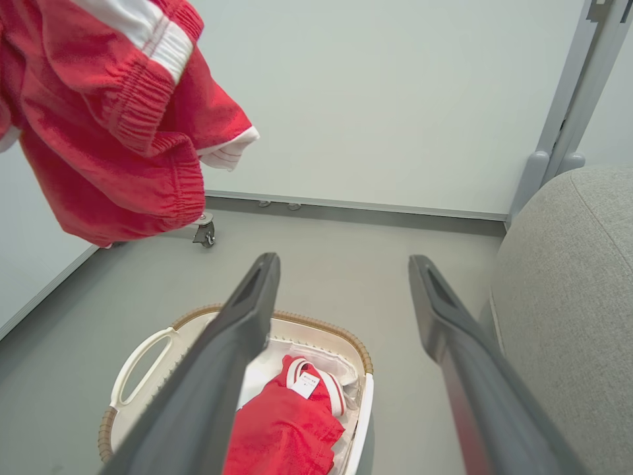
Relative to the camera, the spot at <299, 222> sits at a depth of 35 in.
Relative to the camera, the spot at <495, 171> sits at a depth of 26 in.
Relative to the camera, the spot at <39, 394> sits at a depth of 22 in.
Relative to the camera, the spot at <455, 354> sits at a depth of 3 in.
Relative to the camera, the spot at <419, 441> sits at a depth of 18 in.
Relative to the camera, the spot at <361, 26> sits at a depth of 22 in.
